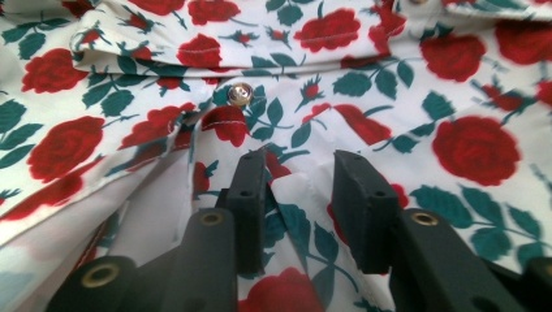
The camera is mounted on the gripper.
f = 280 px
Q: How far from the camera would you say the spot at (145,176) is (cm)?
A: 9.6 centimetres from the camera.
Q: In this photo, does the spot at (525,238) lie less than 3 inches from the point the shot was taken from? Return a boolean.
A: false
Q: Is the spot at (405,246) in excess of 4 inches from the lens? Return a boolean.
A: false
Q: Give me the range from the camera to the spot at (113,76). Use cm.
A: 14.8 centimetres from the camera.
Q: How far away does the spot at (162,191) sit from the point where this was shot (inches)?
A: 4.0 inches or so.
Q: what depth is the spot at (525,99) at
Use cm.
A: The spot at (525,99) sits about 13.3 centimetres away.
